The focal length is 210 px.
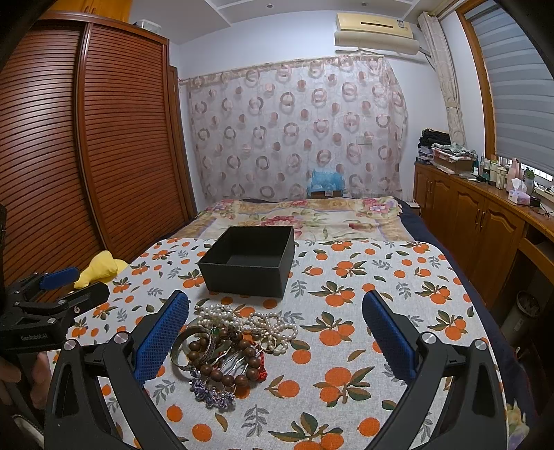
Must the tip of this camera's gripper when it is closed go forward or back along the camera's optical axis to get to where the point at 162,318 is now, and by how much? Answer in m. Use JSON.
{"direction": "back", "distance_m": 0.048}

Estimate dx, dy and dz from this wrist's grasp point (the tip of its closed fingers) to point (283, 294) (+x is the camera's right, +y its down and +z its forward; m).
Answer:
(0.009, 0.052, 0.175)

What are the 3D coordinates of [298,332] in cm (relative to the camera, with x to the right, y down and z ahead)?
(2.8, 12.4, 24.6)

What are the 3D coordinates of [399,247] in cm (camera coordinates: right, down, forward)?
(24.6, 2.8, 37.5)

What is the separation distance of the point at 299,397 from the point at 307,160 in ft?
7.086

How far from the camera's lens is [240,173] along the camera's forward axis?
7.407ft

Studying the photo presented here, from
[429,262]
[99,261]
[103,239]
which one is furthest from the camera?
[103,239]

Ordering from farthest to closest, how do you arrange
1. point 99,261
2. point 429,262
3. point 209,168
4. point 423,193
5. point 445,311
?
point 209,168
point 423,193
point 99,261
point 429,262
point 445,311

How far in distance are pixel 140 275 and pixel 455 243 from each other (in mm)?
1837

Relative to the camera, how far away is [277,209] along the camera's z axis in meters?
1.474

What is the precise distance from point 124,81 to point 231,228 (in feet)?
3.765

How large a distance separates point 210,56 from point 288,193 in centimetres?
189.9

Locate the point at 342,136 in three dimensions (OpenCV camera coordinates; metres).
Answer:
(0.672, -0.976, 1.918)

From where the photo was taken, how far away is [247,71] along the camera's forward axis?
1.750 meters

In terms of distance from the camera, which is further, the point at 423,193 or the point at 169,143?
the point at 423,193

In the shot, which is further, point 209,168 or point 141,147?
point 209,168

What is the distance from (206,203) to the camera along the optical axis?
2.487 m

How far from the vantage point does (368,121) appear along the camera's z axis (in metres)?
1.765

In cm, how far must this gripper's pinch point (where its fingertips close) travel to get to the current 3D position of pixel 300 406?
13.7

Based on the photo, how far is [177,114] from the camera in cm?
186.2

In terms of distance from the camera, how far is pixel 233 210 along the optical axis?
1504 mm

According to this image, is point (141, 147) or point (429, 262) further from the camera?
point (141, 147)

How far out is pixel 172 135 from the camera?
122.1cm

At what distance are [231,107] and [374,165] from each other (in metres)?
1.612

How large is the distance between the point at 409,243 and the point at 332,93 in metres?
1.975

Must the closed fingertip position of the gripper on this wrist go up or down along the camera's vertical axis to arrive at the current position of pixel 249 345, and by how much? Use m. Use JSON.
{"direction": "down", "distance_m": 0.091}

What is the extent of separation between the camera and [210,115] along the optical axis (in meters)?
2.011
